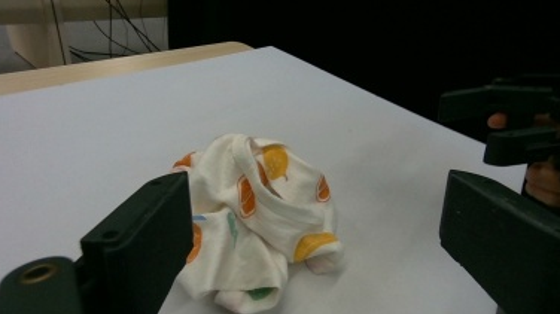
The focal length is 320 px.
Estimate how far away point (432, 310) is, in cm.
24.7
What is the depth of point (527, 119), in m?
0.262
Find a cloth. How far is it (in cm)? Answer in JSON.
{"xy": [262, 203], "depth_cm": 22.5}
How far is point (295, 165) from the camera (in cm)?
27.4
